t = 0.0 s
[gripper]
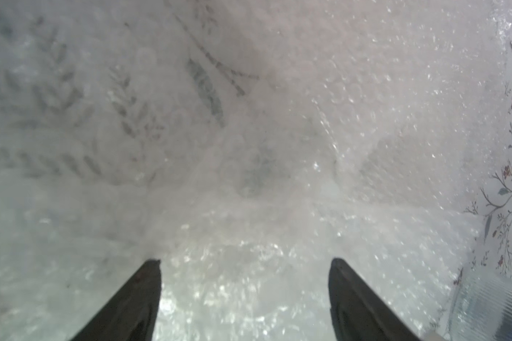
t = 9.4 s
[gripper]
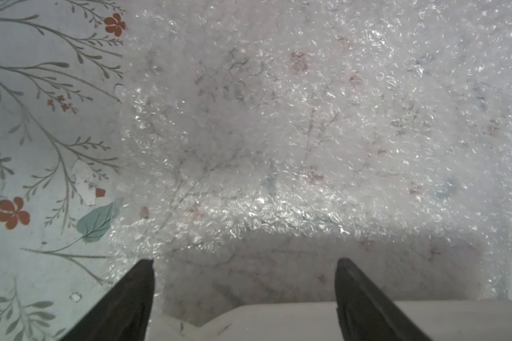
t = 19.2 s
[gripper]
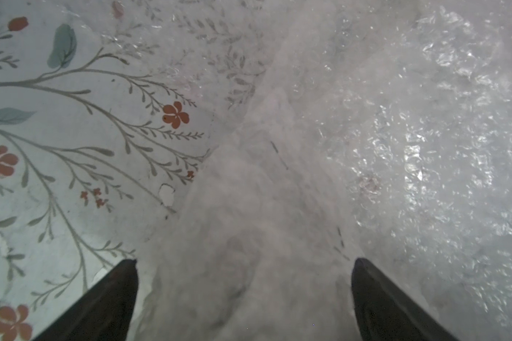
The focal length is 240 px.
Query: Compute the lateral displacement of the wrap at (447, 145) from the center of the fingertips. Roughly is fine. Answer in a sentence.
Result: The arm's lateral step to align the jaws with the wrap at (447, 145) is 0.13 metres right.
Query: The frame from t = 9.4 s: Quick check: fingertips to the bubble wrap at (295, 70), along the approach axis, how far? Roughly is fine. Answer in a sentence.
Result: The approach depth from the fingertips to the bubble wrap at (295, 70) is about 0.11 metres.
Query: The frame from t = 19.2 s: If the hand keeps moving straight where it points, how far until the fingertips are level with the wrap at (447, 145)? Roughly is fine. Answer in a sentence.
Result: Looking down the gripper's axis, the fingertips are behind the wrap at (447, 145) by 0.07 metres.
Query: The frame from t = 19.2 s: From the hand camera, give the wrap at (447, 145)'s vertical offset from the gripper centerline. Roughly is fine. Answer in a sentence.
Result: To line the gripper up with the wrap at (447, 145) in its own frame, it must move 0.01 metres up.
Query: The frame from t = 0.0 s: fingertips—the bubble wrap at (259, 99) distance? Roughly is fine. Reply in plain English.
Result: Distance from the fingertips to the bubble wrap at (259, 99): 0.07 metres.
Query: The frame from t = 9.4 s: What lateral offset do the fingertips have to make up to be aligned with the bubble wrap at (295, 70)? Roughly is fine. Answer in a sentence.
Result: The sideways correction needed to align the end effector with the bubble wrap at (295, 70) is 0.03 metres right.
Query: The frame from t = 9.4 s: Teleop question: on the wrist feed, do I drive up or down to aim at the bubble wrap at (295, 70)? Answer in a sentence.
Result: In my own camera frame, to point at the bubble wrap at (295, 70) I have to go up.
